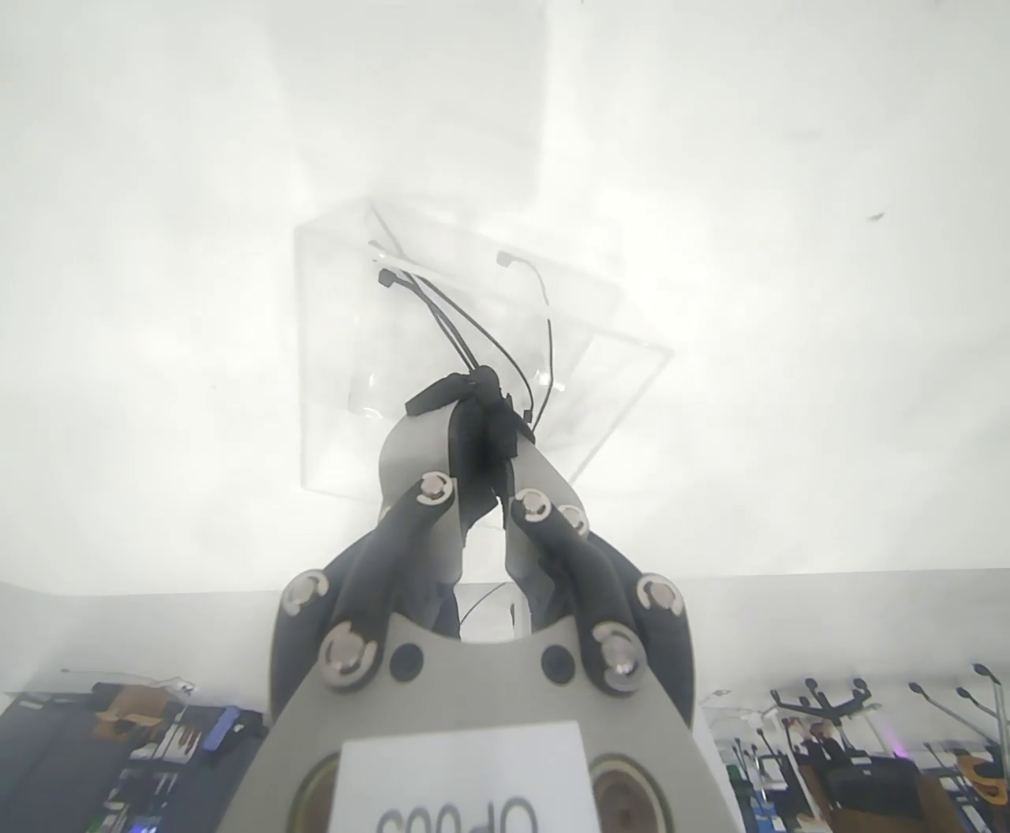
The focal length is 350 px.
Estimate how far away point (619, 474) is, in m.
0.183
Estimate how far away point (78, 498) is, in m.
0.209
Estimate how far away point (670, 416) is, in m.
0.157
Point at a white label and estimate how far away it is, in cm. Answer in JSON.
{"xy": [514, 779], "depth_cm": 4.6}
